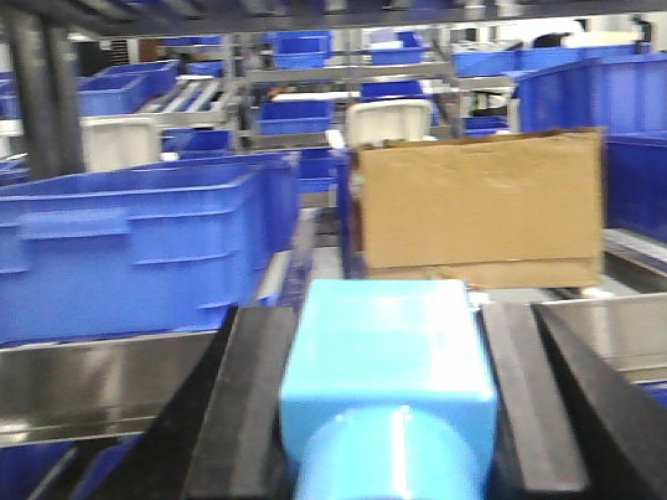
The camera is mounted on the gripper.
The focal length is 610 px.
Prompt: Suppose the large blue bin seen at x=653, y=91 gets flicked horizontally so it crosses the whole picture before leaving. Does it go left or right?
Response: left

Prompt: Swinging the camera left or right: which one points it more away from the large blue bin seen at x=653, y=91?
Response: left

